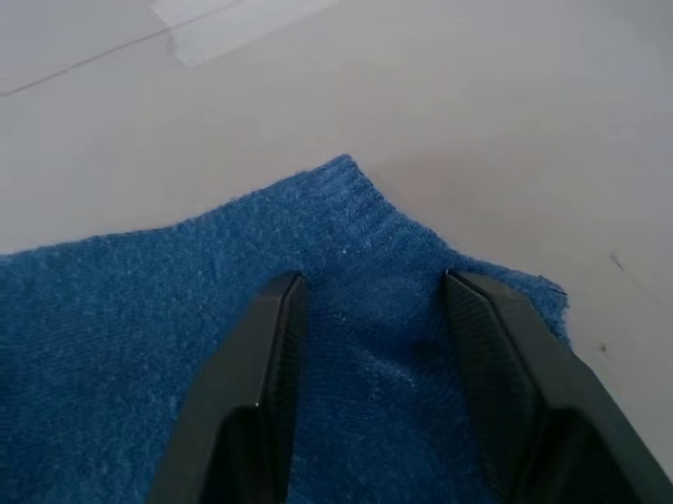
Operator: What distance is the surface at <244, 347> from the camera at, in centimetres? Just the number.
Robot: 6.8
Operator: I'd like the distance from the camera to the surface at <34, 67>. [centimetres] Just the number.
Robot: 17.6
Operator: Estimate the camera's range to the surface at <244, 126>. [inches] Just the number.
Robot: 5.2
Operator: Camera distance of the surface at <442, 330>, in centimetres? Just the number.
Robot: 9.7
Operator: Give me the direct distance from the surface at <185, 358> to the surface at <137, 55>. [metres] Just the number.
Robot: 0.143
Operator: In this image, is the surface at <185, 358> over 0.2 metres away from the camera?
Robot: no
